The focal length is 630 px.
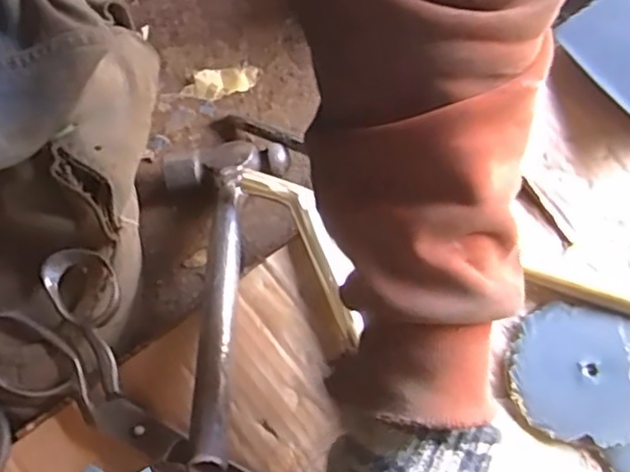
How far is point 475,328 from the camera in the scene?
0.27m

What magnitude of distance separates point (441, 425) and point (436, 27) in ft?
0.53

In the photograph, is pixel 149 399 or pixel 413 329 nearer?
pixel 413 329

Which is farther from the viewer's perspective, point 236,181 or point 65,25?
point 236,181

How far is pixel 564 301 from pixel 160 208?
0.30m

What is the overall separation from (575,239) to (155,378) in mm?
287

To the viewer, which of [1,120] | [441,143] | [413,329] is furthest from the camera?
[1,120]

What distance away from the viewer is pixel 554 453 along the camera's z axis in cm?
34.9

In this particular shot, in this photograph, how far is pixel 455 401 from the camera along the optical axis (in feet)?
0.86

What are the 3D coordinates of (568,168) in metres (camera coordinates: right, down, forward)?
(0.178, -0.047, 0.423)

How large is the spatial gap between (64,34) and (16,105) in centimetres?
4.8

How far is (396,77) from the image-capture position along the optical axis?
249 millimetres

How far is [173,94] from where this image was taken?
528mm

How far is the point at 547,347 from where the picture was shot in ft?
1.24

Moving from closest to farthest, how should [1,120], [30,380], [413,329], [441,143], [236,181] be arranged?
1. [441,143]
2. [413,329]
3. [1,120]
4. [30,380]
5. [236,181]

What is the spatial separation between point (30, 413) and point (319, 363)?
17.7 centimetres

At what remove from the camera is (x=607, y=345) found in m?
0.37

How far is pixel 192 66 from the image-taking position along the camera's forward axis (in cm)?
54.3

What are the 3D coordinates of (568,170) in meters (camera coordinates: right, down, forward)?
(0.177, -0.045, 0.422)

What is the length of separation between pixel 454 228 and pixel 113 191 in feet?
0.80

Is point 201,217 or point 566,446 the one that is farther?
point 201,217

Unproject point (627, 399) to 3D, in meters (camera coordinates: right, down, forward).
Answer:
(0.190, 0.099, 0.351)

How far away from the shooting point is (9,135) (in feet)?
1.13
